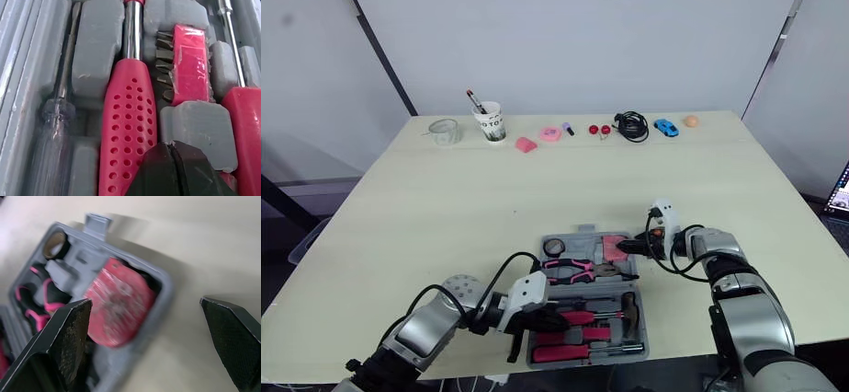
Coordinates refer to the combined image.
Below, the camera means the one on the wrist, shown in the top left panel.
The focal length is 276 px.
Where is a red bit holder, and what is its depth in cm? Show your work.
Position in the image: (189, 61)
Edges: (173, 65), (207, 65)
Size in pixels = 207 − 173 = 34 px
Real size ≈ 1.6 cm
Depth = focal length × real size ÷ size in pixels = 276 × 1.6 ÷ 34 = 13.0 cm
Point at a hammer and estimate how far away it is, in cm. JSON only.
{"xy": [130, 96], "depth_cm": 10.9}
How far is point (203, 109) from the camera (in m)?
0.12
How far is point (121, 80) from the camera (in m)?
0.11
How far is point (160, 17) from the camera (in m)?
0.14
